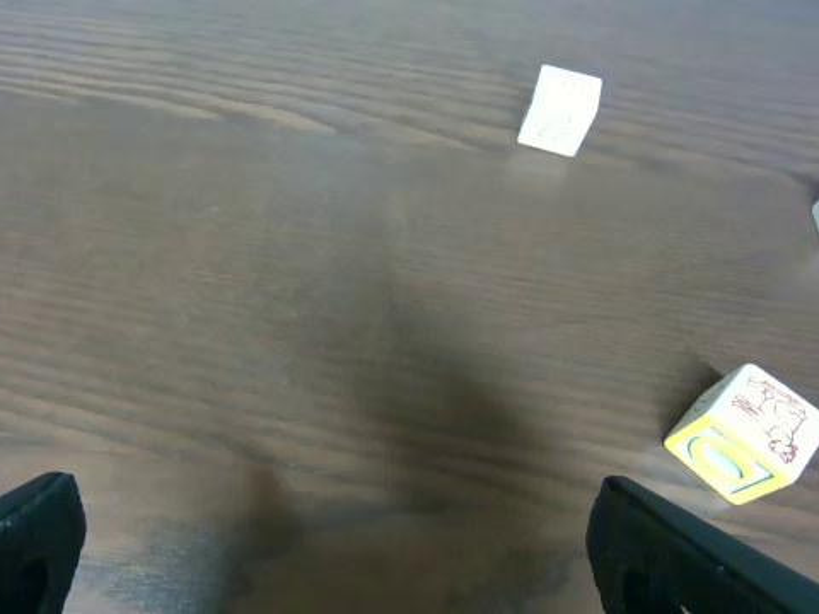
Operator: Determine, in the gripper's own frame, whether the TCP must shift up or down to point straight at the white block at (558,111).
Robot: Up.
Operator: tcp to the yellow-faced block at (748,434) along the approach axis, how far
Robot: 69 millimetres.
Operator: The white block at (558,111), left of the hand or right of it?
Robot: Right.
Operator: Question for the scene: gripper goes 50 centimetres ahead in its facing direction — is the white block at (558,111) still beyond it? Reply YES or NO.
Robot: NO.
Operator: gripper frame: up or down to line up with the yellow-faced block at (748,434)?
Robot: Down.
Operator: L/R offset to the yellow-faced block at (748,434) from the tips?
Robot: Right: 134 millimetres.
